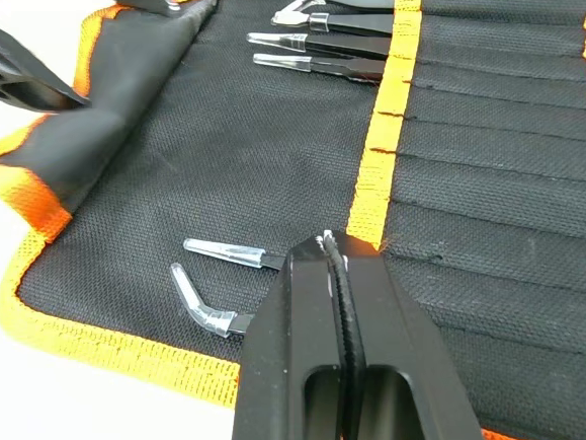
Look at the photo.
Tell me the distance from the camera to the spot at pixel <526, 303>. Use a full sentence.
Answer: Measured from the camera, the spot at pixel <526, 303> is 9.1 centimetres away.
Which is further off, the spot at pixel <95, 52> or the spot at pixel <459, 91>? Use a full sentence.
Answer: Between the spot at pixel <95, 52> and the spot at pixel <459, 91>, the greater distance from the camera belongs to the spot at pixel <95, 52>.
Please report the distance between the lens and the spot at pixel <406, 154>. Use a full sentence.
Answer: In camera coordinates, the spot at pixel <406, 154> has a depth of 11.7 centimetres.
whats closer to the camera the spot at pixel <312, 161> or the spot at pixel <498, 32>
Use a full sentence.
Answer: Looking at the spot at pixel <312, 161> and the spot at pixel <498, 32>, what sits nearer the lens is the spot at pixel <312, 161>.
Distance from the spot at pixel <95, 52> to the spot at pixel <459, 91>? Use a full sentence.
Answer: The spot at pixel <459, 91> and the spot at pixel <95, 52> are 13.8 centimetres apart.
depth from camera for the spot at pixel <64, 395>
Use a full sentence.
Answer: From the viewpoint of this photo, the spot at pixel <64, 395> is 9.0 centimetres away.
